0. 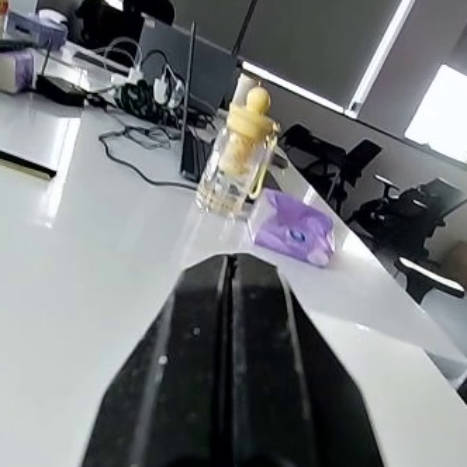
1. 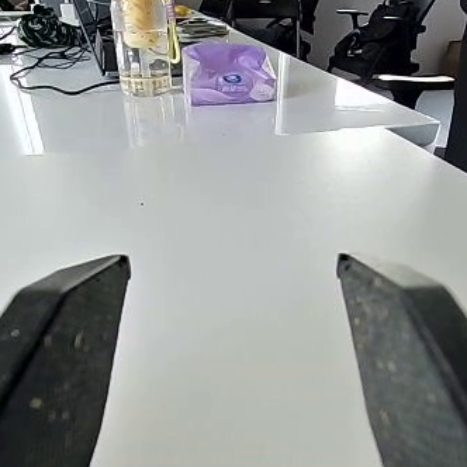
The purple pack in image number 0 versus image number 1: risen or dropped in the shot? dropped
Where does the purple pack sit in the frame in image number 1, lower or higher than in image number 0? higher
